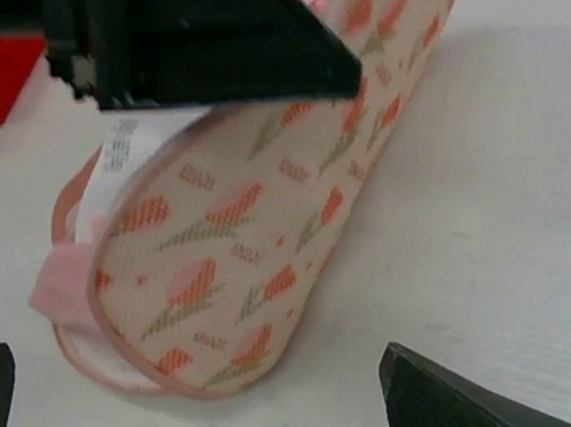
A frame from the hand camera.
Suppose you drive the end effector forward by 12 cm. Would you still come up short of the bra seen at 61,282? Yes
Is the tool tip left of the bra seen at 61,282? No
